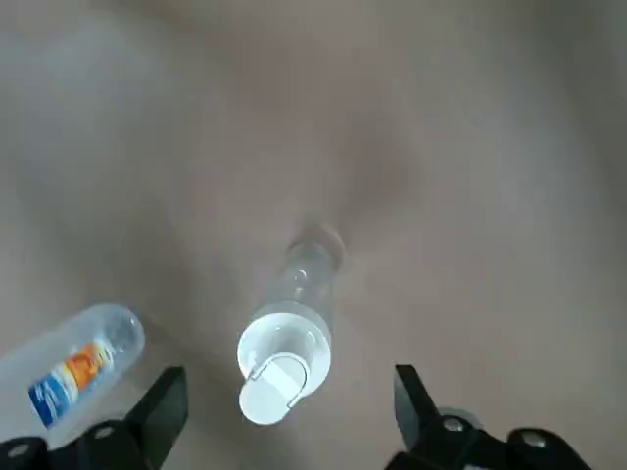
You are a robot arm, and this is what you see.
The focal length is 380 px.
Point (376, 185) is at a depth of 44 centimetres.
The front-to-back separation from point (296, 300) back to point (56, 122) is 18 centimetres.
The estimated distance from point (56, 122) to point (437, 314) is 51 centimetres.
